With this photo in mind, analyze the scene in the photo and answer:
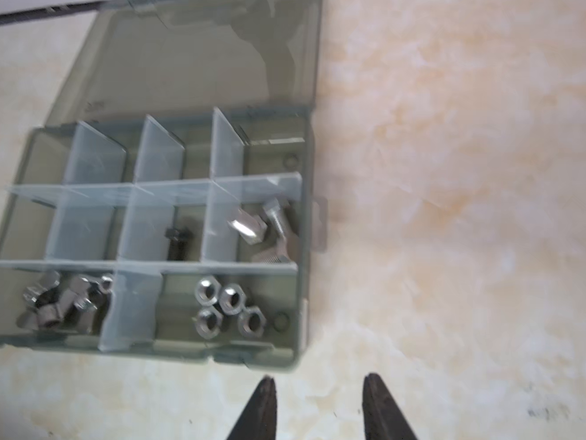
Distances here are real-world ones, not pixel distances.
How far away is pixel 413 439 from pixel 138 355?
227 millimetres

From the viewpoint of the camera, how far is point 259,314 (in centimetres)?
25.2

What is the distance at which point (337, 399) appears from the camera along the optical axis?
0.23m

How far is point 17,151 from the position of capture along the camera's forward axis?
1.338 ft

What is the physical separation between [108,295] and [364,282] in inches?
9.74

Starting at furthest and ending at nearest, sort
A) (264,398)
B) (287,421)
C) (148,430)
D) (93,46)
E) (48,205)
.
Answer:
1. (93,46)
2. (48,205)
3. (148,430)
4. (287,421)
5. (264,398)

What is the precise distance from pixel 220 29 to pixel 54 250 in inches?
11.09

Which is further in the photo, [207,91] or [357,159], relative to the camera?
[207,91]

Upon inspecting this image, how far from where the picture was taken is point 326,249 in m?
0.27

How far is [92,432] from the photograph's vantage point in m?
0.28

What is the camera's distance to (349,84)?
12.01 inches

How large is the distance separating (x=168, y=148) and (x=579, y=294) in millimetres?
370

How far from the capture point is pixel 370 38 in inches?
12.32

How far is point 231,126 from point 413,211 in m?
0.18

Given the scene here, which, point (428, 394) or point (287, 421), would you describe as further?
point (287, 421)

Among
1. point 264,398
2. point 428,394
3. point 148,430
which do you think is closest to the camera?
point 264,398

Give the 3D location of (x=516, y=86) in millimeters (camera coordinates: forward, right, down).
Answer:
(257, 206, -116)

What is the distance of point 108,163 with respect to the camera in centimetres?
32.9

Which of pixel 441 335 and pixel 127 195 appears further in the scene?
pixel 127 195

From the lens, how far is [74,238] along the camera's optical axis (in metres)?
0.29

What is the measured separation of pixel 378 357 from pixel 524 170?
7.52 inches

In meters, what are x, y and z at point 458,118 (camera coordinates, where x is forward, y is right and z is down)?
(0.264, 0.154, -0.088)

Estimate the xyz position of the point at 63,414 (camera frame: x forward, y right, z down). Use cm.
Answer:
(29.4, -20.8, 16.7)
